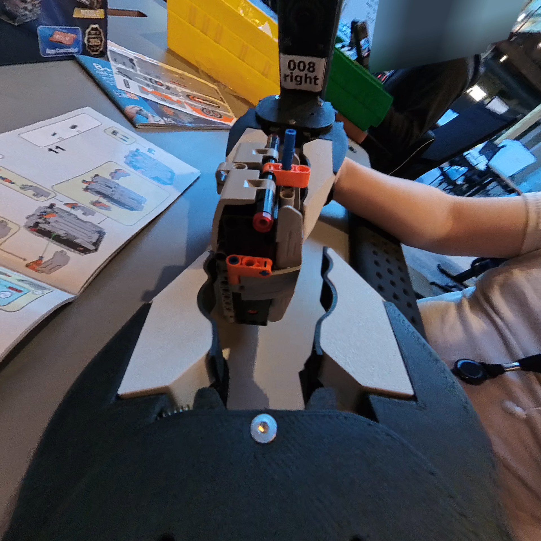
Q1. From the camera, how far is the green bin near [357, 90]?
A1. About 25.2 in from the camera.

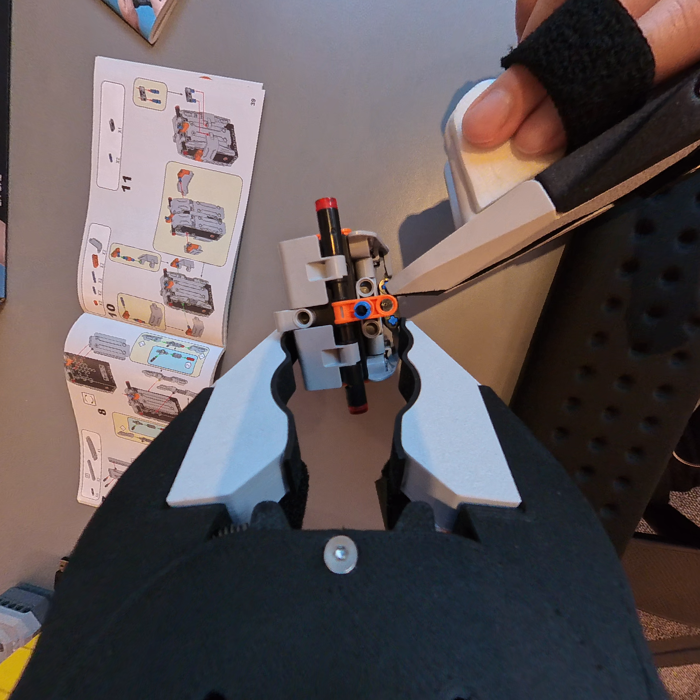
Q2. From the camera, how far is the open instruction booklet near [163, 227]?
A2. About 8.6 in from the camera.

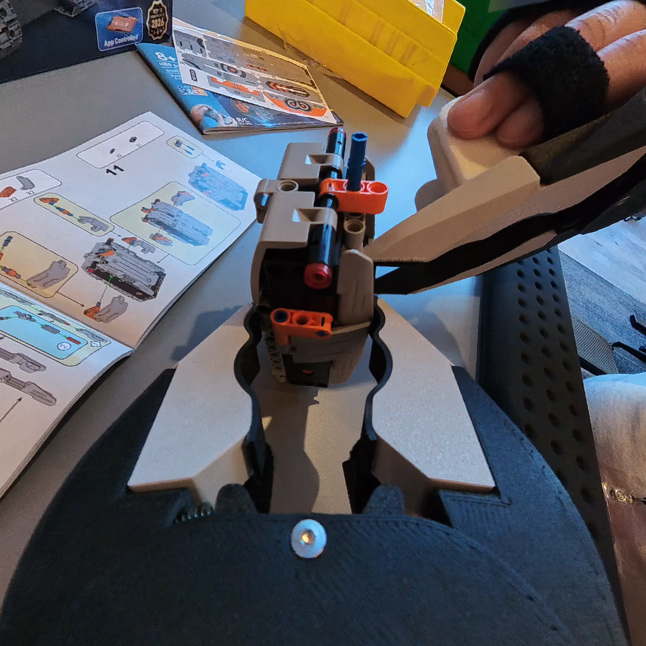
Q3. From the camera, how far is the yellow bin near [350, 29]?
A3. About 15.5 in from the camera.

